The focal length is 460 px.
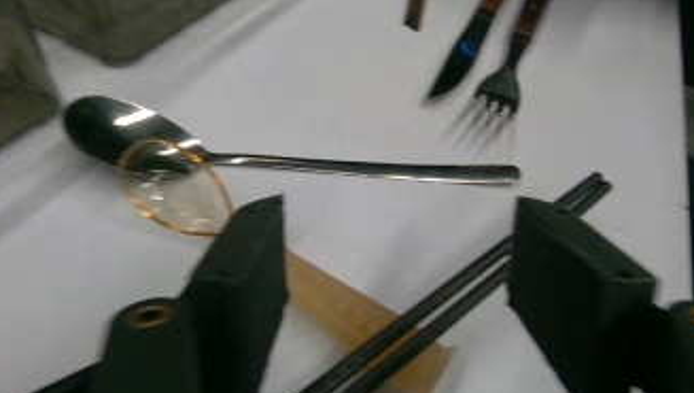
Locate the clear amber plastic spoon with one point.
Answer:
(334, 306)

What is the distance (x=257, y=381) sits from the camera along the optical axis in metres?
0.078

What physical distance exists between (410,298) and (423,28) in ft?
0.602

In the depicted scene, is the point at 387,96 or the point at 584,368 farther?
the point at 387,96

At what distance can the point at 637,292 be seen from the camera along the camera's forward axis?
66 millimetres

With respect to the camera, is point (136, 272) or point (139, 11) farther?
point (139, 11)

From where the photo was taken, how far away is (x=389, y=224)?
0.183 m

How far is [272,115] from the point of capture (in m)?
0.213

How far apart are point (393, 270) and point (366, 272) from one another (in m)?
0.011

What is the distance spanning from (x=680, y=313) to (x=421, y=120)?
17.2cm

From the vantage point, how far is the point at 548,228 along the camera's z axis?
0.273ft

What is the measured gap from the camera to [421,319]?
0.142 m

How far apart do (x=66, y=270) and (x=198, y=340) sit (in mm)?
107

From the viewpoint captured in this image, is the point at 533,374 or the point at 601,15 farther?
the point at 601,15

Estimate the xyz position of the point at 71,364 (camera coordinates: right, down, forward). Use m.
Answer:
(-0.080, 0.049, 0.135)

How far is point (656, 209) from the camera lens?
0.210 metres

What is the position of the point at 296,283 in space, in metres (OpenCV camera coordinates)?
(-0.016, 0.028, 0.150)

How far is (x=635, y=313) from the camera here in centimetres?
6.7
